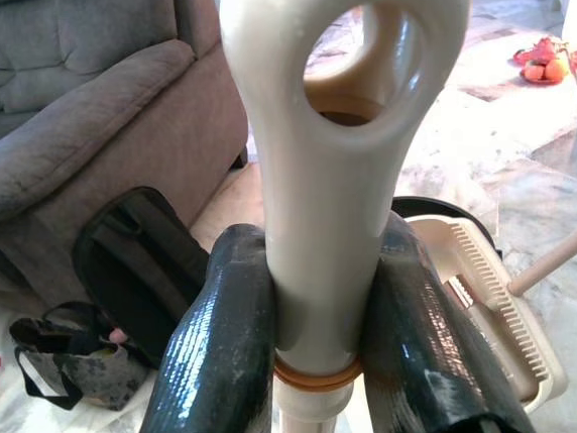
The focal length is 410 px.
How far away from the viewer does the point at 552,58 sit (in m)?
1.540

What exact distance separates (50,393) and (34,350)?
104mm

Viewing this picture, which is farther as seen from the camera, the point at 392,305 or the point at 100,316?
the point at 100,316

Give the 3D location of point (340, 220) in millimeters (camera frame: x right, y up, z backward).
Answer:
(8, -1, -66)

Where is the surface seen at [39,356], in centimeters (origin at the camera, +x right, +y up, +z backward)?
(-52.6, -29.7, -85.8)

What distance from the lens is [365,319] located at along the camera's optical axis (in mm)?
77

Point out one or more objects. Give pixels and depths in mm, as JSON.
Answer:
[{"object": "cream broom handle", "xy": [340, 180], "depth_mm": 67}]

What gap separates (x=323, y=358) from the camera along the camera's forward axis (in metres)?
0.087

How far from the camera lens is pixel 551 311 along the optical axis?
2.869ft

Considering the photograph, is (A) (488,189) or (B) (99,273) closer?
(B) (99,273)

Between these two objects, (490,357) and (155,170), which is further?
(155,170)

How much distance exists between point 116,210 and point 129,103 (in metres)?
0.247

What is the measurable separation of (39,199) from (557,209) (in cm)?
120.9

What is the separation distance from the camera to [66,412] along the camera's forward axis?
3.133 feet

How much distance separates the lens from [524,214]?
1.090 m

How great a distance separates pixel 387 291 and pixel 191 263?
3.036 feet

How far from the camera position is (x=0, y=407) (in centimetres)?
99.8

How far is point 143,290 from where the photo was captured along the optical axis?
2.848ft
